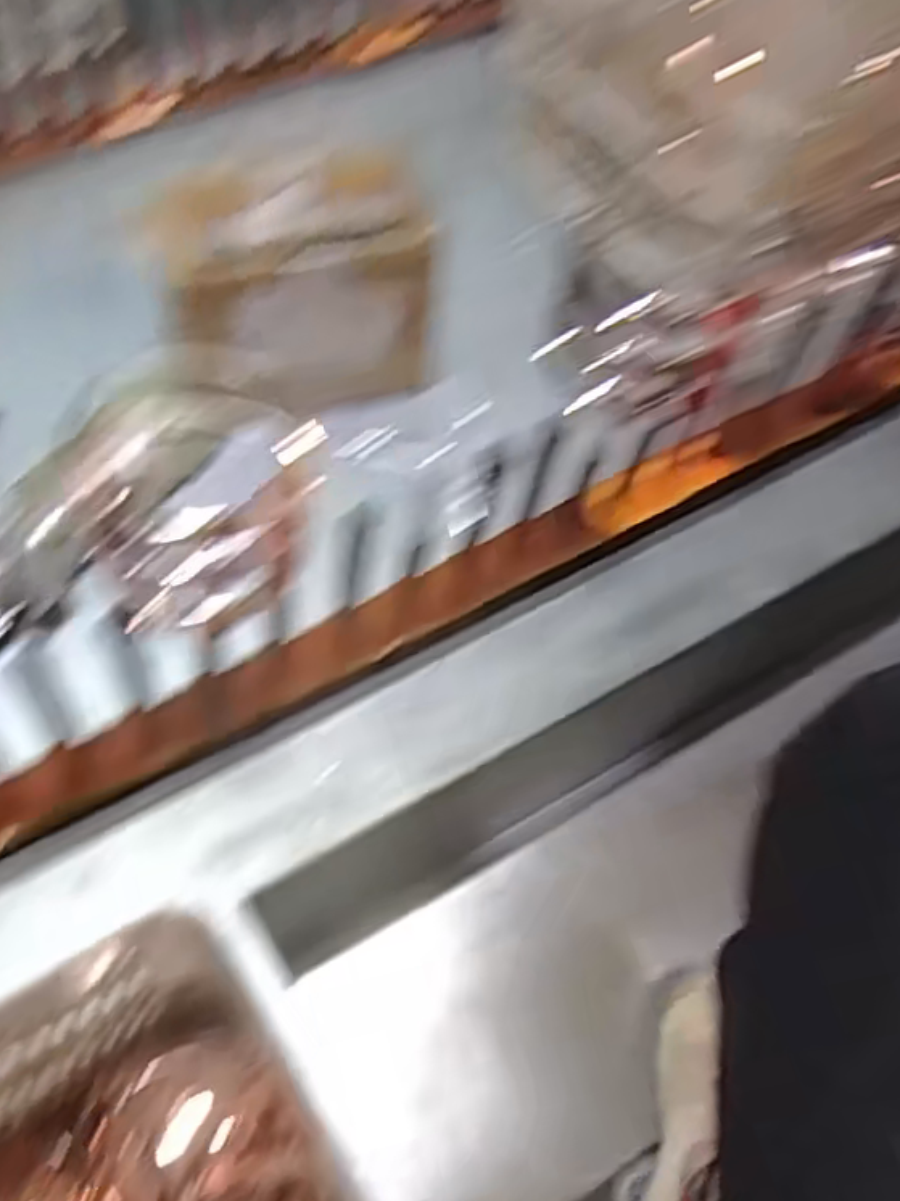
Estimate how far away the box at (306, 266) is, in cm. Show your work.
Endpoints: (143, 239), (436, 239)
True size ≈ 23.1 cm
Apparent size = 436 − 143 = 293 px
Focal length ≈ 950 px
Depth = focal length × true size ÷ apparent size = 950 × 23.1 ÷ 293 = 74.9 cm
